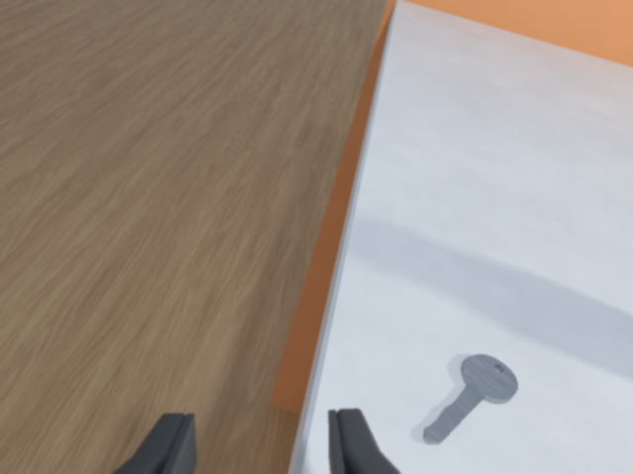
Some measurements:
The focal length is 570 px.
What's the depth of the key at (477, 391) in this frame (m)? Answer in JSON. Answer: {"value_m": 0.216}
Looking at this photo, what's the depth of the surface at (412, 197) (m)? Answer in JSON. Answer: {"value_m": 0.324}
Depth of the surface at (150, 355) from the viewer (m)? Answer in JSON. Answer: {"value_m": 1.194}
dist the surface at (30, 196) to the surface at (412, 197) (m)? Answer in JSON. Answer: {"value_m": 1.435}
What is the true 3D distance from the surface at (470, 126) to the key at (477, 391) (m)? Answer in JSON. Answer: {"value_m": 0.257}
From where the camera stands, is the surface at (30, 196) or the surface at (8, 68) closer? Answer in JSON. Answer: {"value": "surface at (30, 196)"}
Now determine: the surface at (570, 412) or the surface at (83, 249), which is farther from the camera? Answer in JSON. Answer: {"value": "surface at (83, 249)"}
